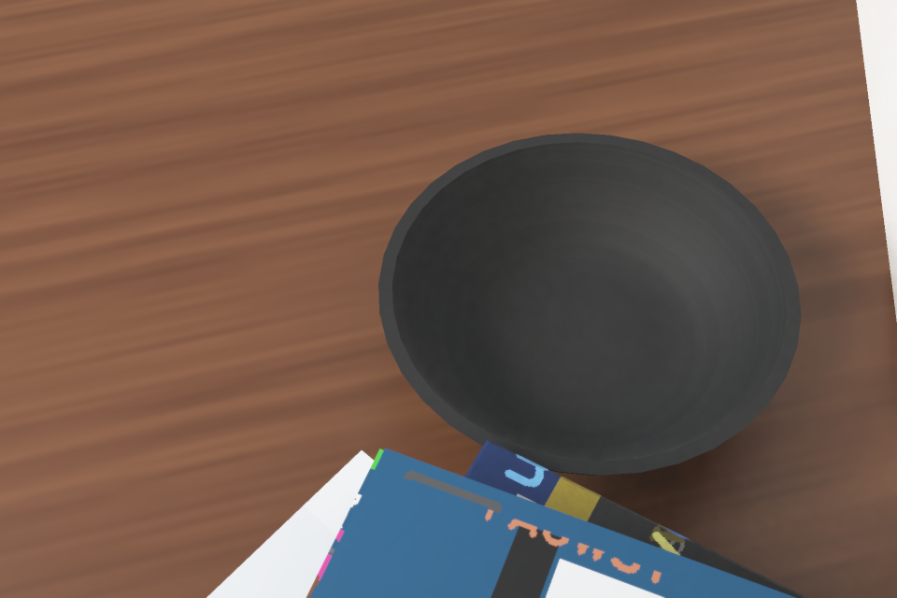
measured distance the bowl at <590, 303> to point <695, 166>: 0.040 meters
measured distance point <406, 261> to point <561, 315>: 0.040 meters
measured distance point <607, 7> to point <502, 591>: 0.214 meters
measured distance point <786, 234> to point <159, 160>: 0.165 meters
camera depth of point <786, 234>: 0.271 meters
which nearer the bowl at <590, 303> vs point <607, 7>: the bowl at <590, 303>
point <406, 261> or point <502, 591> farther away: point <406, 261>
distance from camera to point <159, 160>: 0.290 meters
